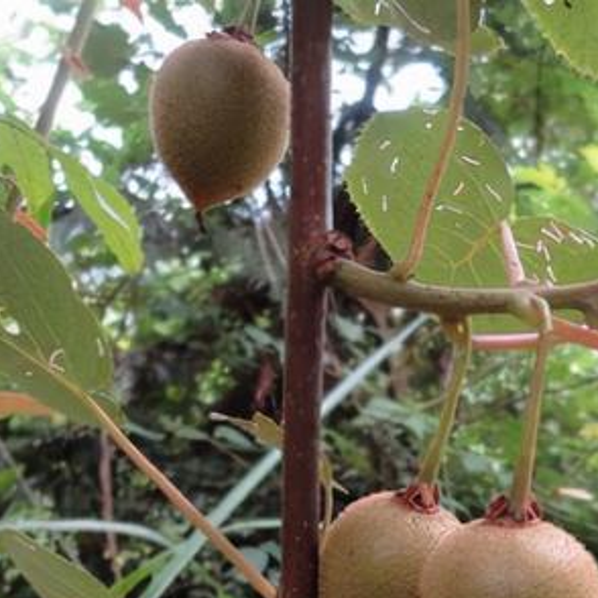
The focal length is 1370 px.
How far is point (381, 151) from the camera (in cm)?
36.6
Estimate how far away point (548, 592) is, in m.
0.29
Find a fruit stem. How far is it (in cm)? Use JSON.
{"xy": [531, 428], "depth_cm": 27.7}
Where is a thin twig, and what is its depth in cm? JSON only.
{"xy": [182, 503], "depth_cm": 33.4}
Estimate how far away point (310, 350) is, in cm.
30.5
